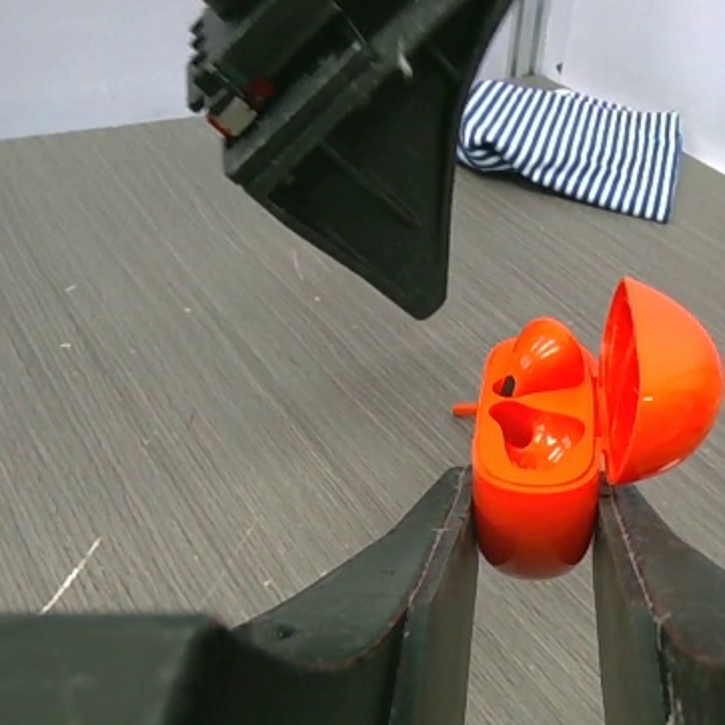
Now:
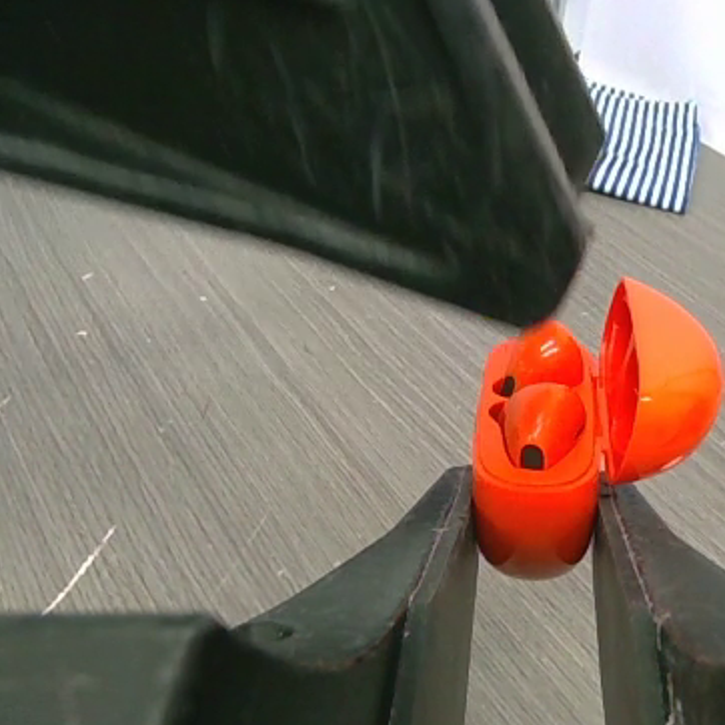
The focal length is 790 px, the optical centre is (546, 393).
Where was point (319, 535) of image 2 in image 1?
[306, 546]
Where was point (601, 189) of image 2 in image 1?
[585, 198]
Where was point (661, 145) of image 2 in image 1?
[644, 155]
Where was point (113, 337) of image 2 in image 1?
[97, 349]
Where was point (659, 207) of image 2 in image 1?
[642, 216]
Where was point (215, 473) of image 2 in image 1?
[200, 484]
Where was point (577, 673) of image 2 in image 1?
[564, 680]
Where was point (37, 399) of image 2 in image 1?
[20, 412]
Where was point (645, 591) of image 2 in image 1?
on the gripper
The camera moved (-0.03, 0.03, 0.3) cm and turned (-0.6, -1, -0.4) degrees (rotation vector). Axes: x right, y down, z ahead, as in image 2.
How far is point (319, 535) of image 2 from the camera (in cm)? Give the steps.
In image 1: (306, 546)
Lens distortion: small
Without the rotation = (306, 546) rotated by (0.6, 1, 0.4) degrees = (320, 535)
Shift in x = 320 - 319 = 1 px, too small to triangulate
Estimated depth ~ 33.6 cm
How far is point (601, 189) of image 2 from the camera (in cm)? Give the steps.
In image 1: (585, 198)
Lens distortion: small
Without the rotation = (585, 198) rotated by (0.6, 1, 0.4) degrees = (600, 189)
Shift in x = 600 - 601 = -1 px, too small to triangulate
Estimated depth ~ 62.0 cm
